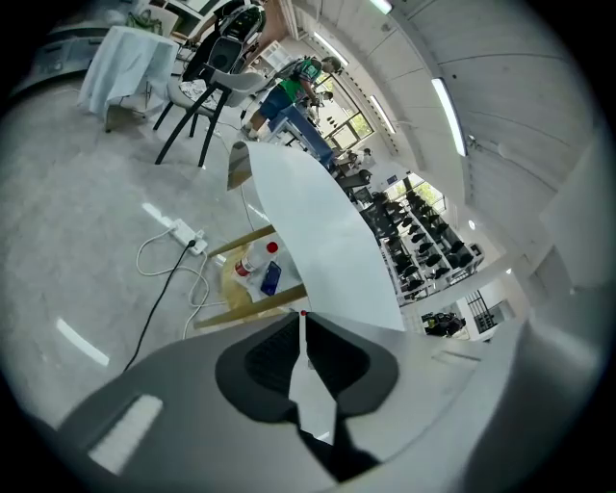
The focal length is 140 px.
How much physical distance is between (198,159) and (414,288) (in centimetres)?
296.8

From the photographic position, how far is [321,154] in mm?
1750

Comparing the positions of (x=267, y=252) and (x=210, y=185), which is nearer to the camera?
(x=267, y=252)

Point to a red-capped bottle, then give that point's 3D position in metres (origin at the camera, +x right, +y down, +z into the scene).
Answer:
[253, 262], at (-0.159, 0.059, 0.448)

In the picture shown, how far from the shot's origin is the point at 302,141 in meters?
1.67

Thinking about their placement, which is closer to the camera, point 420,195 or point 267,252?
point 267,252

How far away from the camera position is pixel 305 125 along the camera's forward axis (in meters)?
1.51

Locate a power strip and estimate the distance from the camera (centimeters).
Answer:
[184, 234], 65.2 centimeters

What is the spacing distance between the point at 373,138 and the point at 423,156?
228.0cm

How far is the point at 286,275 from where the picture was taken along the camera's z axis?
1.18 m

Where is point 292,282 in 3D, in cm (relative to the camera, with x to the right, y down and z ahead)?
(-9.3, 32.3, 118.5)

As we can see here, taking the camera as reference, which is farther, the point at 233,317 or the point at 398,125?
the point at 398,125

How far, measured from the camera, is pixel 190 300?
573mm

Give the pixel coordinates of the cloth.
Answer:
(127,69)

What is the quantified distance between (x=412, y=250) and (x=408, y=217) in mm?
760

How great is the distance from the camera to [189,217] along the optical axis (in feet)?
2.39

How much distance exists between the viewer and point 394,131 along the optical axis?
3035 millimetres

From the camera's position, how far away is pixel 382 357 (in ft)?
0.19

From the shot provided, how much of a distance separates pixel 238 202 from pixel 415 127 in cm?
436.1

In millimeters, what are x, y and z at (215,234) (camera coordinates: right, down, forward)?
(-552, -60, 827)
